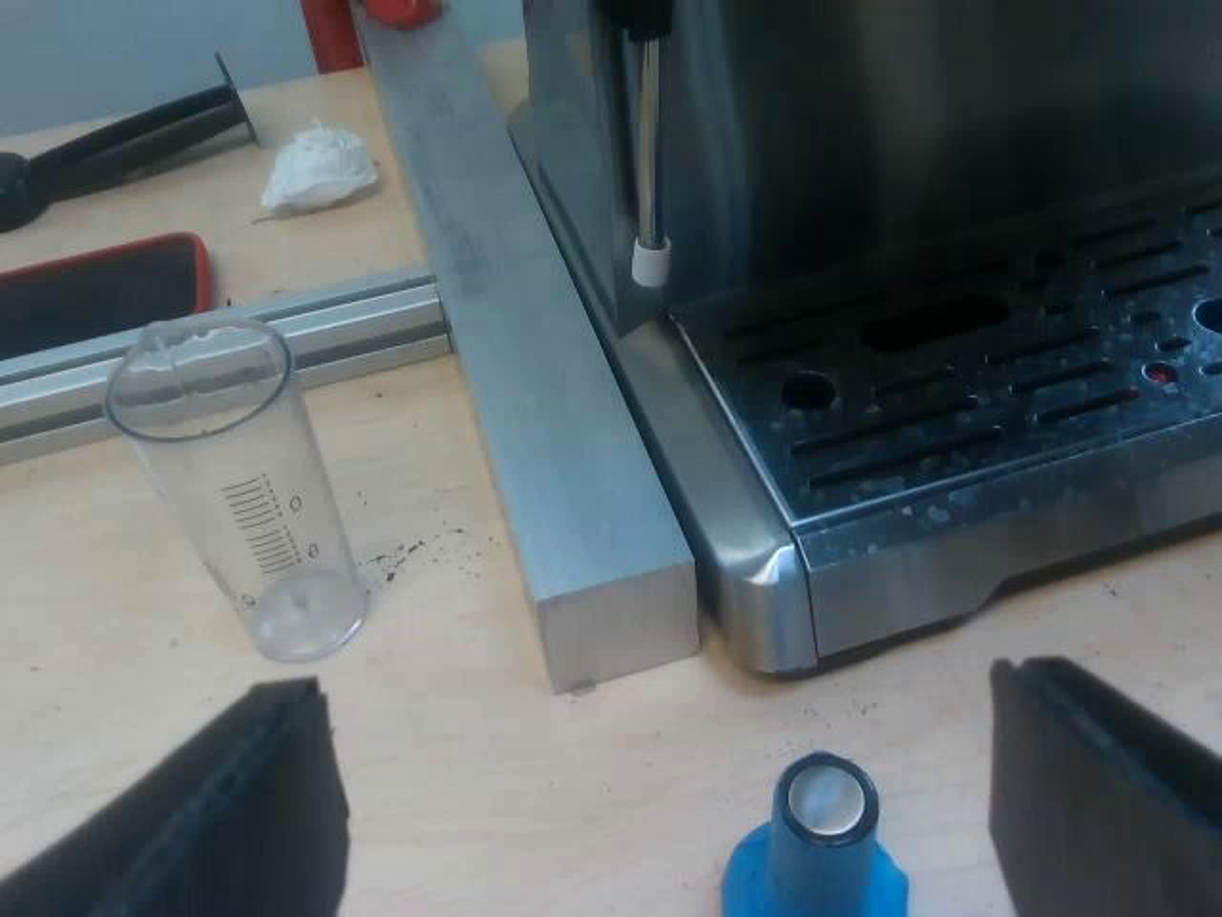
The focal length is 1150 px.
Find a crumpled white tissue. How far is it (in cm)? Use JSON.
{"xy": [314, 167], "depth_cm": 56.8}
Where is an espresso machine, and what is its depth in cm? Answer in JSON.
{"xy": [991, 384], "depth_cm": 38.6}
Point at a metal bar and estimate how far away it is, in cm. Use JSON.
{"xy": [526, 363], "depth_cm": 41.8}
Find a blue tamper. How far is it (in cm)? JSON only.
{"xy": [821, 851], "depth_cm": 27.1}
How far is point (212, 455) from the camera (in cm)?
31.7
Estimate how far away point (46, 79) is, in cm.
70.4
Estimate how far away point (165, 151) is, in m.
0.609
